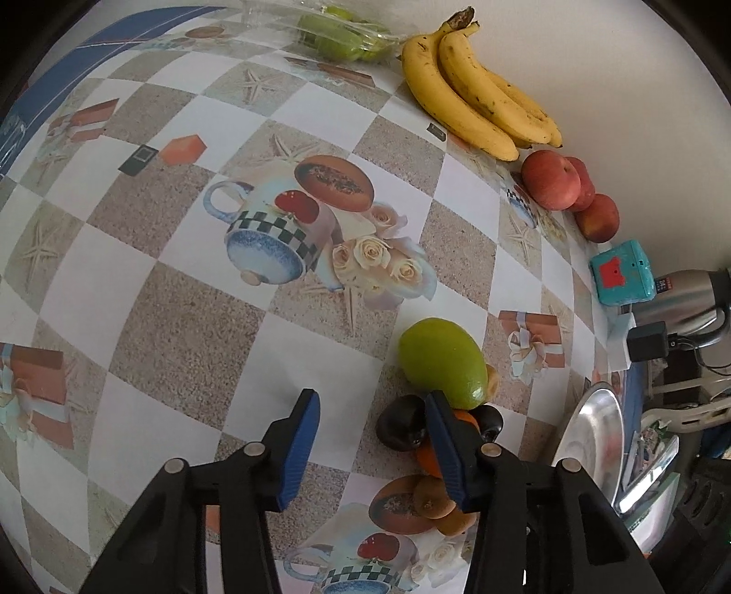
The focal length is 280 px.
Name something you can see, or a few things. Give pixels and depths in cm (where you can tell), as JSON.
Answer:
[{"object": "dark plum", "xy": [402, 430], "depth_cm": 12.0}, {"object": "steel kettle", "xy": [676, 297]}, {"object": "mango", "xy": [441, 363], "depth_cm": 12.8}]

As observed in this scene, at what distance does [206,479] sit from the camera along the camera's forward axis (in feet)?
0.198

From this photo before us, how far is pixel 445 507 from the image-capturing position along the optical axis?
0.121 meters

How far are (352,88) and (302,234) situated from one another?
0.545 feet

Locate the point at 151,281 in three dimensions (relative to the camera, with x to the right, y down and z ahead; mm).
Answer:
(-108, -20, 107)

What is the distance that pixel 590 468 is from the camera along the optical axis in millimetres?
226

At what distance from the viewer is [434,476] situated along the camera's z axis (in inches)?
5.03

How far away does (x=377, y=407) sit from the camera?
0.142m

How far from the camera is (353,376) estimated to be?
140mm

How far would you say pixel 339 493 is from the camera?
123mm

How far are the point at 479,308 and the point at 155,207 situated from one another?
0.703 feet

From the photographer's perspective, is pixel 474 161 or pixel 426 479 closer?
pixel 426 479

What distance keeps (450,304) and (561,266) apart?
0.185 metres

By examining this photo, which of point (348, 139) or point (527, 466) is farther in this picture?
point (348, 139)

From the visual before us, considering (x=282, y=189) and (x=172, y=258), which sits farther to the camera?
(x=282, y=189)

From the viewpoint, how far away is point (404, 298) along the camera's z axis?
0.161 metres

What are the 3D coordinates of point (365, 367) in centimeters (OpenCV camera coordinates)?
(-0.2, 2.4, 14.4)

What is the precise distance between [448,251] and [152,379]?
191mm
